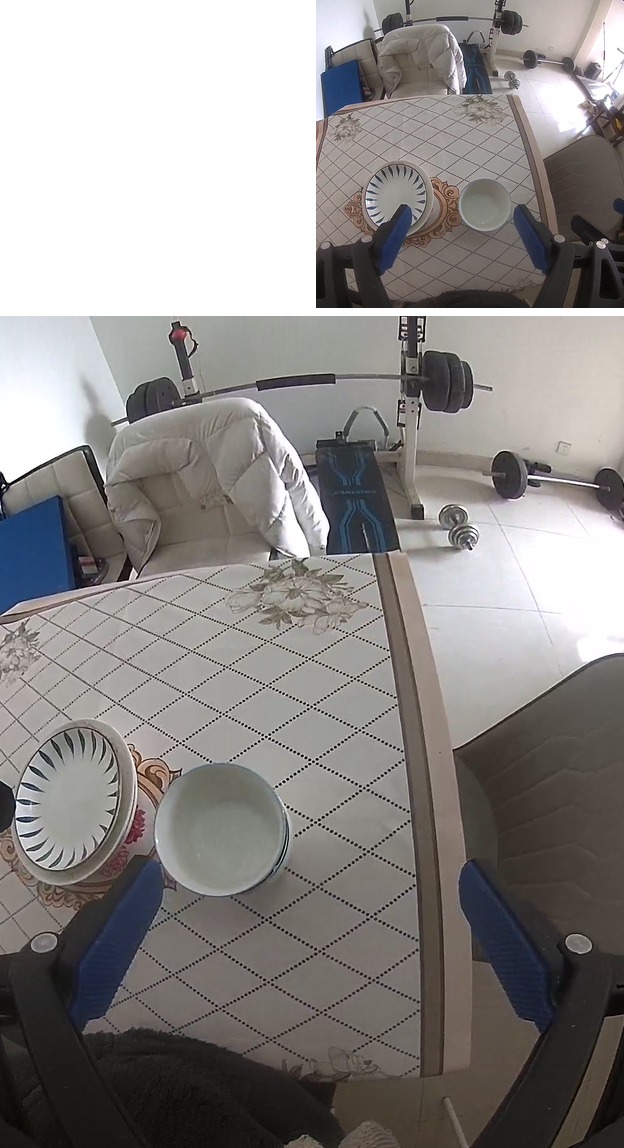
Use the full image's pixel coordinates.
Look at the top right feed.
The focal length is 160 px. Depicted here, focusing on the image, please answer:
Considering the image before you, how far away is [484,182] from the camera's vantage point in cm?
34.0

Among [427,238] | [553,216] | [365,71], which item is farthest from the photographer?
[365,71]

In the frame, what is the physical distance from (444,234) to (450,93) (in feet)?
2.934

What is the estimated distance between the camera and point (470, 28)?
152.5cm

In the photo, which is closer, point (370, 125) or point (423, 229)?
point (423, 229)

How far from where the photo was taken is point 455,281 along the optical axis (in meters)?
0.303

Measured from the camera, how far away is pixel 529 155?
47.2cm

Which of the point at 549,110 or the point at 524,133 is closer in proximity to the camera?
the point at 524,133

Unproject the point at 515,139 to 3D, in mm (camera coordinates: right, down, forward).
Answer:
(146, -47, 494)

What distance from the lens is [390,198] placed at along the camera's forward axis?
1.198ft

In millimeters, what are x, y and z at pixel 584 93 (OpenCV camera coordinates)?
(1726, -922, 1806)

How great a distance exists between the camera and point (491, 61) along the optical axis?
1.737 m

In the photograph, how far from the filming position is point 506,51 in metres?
1.904

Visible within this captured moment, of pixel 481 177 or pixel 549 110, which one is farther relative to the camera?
pixel 549 110

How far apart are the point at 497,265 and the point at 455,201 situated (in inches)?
8.03

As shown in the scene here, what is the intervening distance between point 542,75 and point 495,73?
73.5 cm

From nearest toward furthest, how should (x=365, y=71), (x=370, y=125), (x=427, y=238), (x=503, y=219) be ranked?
(x=503, y=219) → (x=427, y=238) → (x=370, y=125) → (x=365, y=71)

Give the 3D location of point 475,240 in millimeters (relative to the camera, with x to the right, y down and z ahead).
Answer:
(15, 216, 357)

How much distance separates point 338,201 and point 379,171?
7.86 inches

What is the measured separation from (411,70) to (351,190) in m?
0.858

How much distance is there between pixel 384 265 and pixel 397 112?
539mm

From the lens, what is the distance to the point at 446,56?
2.700 ft

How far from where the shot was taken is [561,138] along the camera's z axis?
1.385 metres
